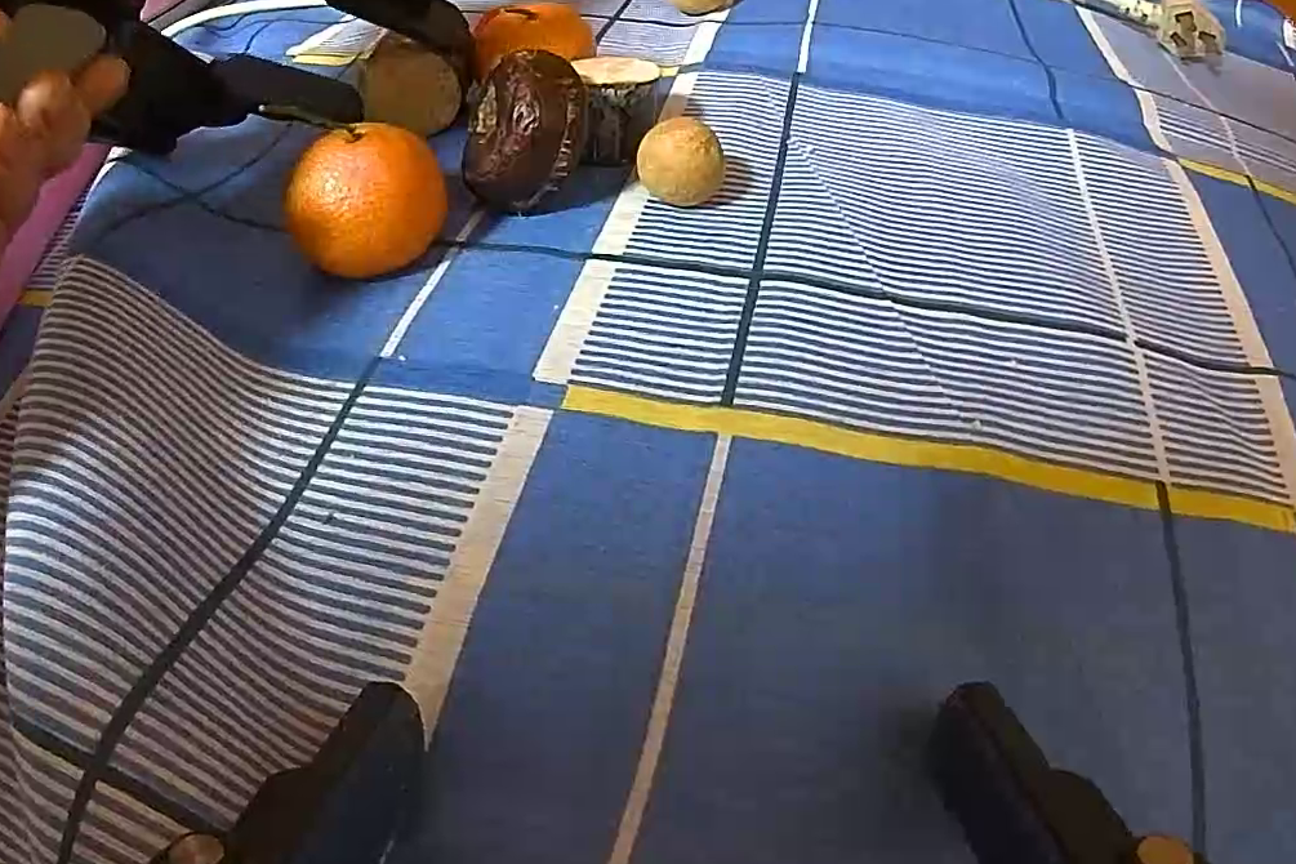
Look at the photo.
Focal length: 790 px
[request] If a caption for this image read 'the small pale round fruit located at (677, 156) is on the left, the orange fruit located at (369, 186) is on the right', would the caption contain an error?
[reply] yes
[request] In the horizontal range covered by the small pale round fruit located at (677, 156) and the orange fruit located at (369, 186), is the small pale round fruit located at (677, 156) at the right or left end?
[reply] right
